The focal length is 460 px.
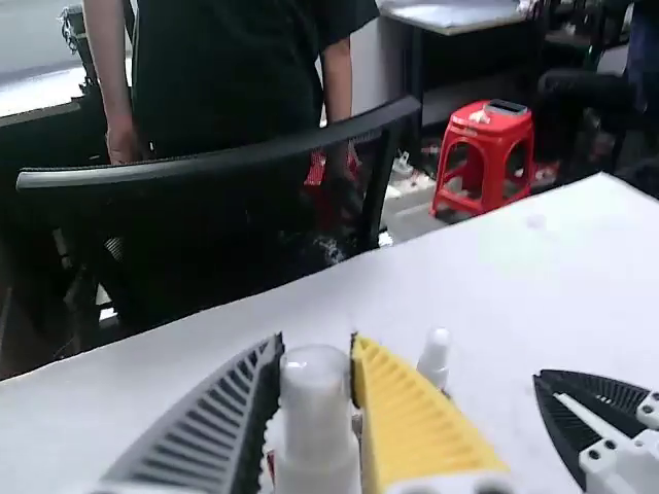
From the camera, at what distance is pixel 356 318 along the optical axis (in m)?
0.537

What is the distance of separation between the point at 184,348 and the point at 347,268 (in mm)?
223

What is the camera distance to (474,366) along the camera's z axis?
465 mm

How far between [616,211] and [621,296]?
6.33 inches

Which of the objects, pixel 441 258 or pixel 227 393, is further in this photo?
pixel 441 258

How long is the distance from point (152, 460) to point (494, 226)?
23.97 inches

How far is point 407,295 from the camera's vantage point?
1.825 ft

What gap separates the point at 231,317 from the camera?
566mm

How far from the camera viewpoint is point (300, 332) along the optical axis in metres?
0.534

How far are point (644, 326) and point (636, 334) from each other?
0.015 metres

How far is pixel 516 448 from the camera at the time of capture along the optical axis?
395 millimetres

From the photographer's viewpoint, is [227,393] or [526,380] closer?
[227,393]

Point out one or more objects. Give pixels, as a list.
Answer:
- black chair (206, 175)
- red stool (484, 155)

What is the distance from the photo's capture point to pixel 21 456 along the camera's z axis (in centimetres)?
44.9

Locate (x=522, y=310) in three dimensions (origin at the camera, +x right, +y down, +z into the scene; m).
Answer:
(0.210, 0.068, 0.513)

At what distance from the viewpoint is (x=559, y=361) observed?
45.3 centimetres

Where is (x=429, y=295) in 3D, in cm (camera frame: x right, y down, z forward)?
(11.7, 5.7, 55.1)

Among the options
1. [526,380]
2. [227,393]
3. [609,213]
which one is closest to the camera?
[227,393]
